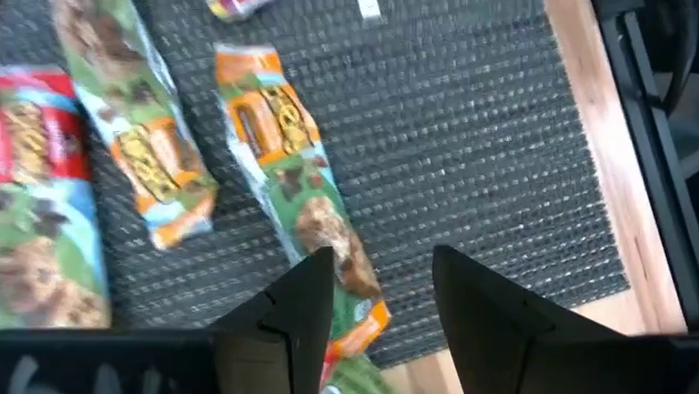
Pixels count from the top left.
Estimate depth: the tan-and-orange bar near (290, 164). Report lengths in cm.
14.8 cm.
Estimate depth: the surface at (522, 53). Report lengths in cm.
18.3 cm.
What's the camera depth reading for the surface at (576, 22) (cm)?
18.6 cm.
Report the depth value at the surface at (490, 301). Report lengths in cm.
6.9 cm.
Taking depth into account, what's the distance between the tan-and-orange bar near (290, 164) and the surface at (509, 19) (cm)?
13.7 cm.
